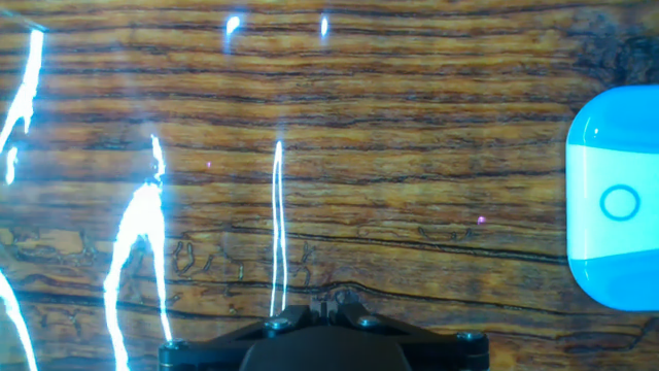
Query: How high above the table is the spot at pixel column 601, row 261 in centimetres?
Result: 2.5 centimetres
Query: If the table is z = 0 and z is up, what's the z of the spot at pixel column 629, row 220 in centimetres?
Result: 3.1 centimetres
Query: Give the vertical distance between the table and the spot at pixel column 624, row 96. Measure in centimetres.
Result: 1.9 centimetres
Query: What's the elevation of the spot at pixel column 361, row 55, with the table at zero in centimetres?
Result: 0.0 centimetres
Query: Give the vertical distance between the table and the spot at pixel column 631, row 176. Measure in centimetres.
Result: 3.1 centimetres
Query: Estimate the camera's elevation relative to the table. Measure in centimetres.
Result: 37.0 centimetres
